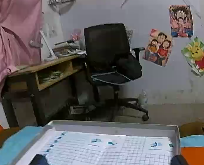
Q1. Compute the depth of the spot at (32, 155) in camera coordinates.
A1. 0.39 m

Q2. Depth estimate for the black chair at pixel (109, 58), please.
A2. 1.79 m

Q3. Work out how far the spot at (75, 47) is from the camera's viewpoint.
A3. 1.86 m

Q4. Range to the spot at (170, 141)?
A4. 0.37 m

